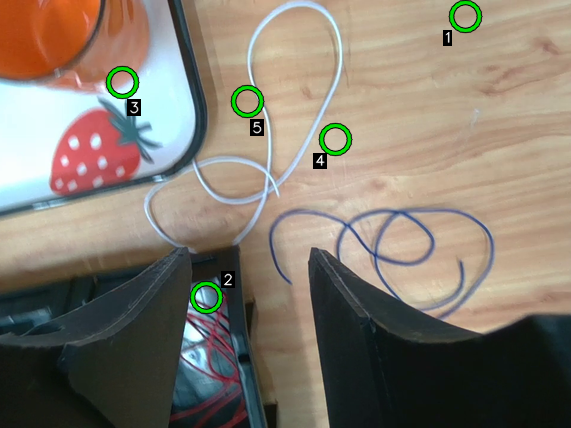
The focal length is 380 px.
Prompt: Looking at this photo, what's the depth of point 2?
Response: 11.6 inches

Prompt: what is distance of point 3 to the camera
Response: 9.9 inches

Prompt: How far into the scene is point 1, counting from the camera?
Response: 10.4 inches

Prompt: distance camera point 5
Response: 10.6 inches

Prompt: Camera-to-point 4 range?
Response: 10.9 inches

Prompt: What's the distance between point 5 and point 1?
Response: 6.1 inches

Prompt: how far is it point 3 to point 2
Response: 6.6 inches

